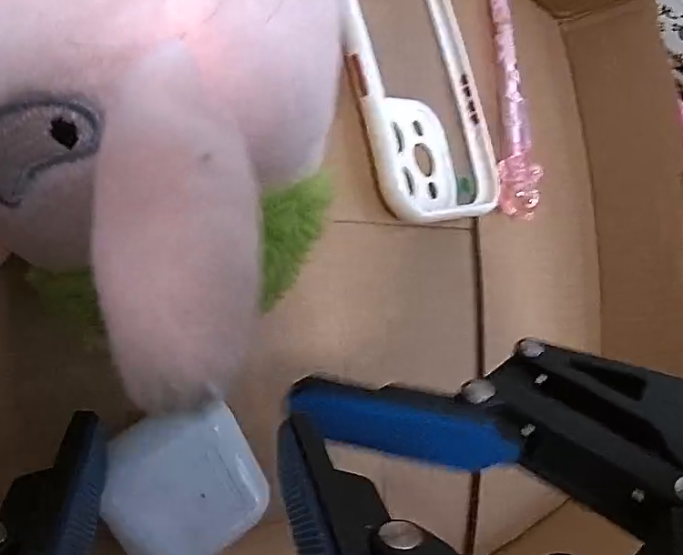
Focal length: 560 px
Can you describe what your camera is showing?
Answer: The picture looks down into a cardboard box where black gripper fingers with blue pads are near a rounded white object, with a pink plush toy, a white phone case and a pink glittery stick nearby.
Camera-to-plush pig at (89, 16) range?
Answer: 5.6 cm
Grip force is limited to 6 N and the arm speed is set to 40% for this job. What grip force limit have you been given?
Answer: My grip force limit is 6 N.
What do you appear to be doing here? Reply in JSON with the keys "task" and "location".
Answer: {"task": "handling a rounded white object with the gripper", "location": "inside a cardboard box"}
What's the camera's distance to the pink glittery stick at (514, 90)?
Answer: 27.5 cm
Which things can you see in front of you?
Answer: I can see a pink plush toy with green fuzzy trim, a white phone case, a pink glittery stick, a rounded white object, a cardboard box and black and blue gripper parts.
